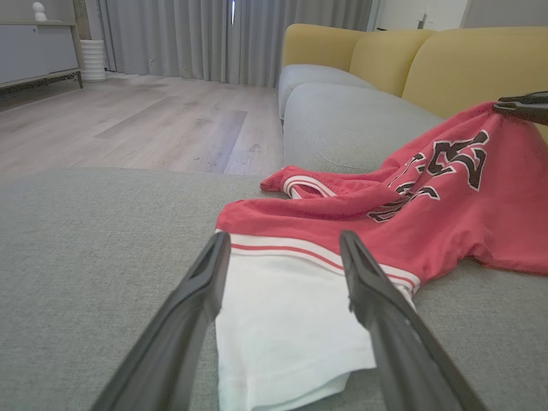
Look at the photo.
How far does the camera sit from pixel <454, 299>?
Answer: 19.7 centimeters
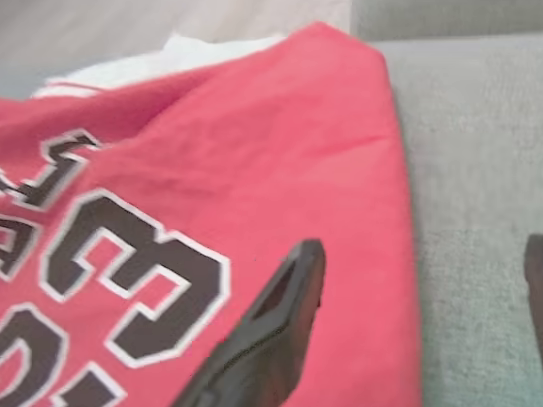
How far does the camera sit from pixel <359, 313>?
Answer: 13.0 centimeters
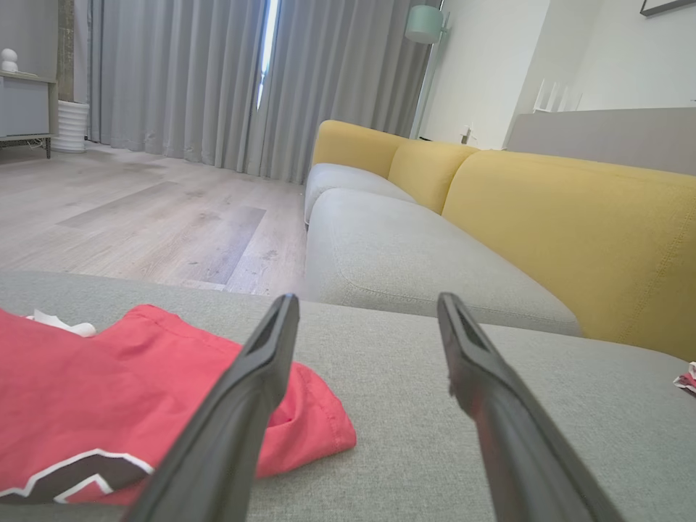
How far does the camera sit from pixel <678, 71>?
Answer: 127.2 centimeters
